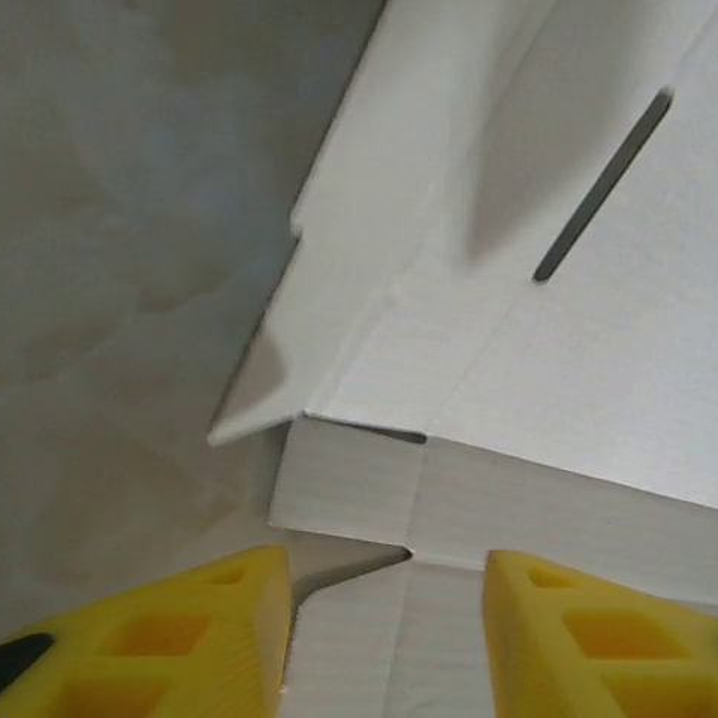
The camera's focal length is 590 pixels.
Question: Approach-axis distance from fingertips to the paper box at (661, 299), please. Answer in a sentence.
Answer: That'd be 2.4 in.

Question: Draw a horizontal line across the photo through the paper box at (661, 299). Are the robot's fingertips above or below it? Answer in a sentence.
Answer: The robot's fingertips appear below the paper box at (661, 299) in the photo.

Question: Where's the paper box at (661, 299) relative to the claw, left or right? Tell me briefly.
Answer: Confirmed: right.

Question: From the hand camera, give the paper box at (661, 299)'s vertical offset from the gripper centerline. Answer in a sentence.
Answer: Jog 1.0 in up.

